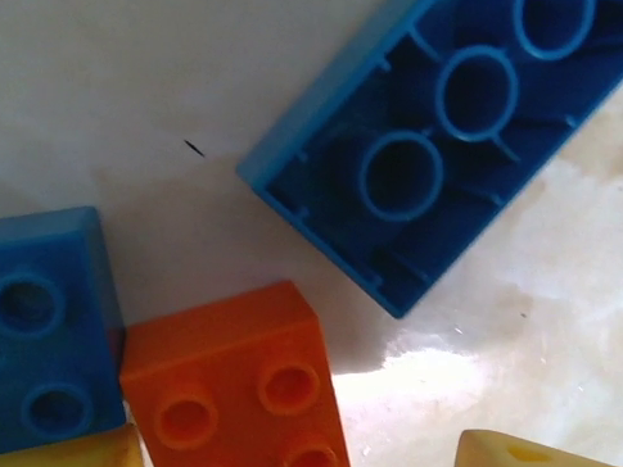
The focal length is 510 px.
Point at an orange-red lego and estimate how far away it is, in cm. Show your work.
Location: (247, 430)
Edges: (153, 465), (338, 409)
Size in pixels = sqrt((338 - 153)^2 + (465 - 409)^2) = 193 px
Physical size: about 3.1 cm
Depth = focal length * physical size / size in pixels = 510 * 3.1 / 193 = 8.2 cm
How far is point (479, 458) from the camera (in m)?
0.08
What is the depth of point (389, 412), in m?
0.11
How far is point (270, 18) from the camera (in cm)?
8.2
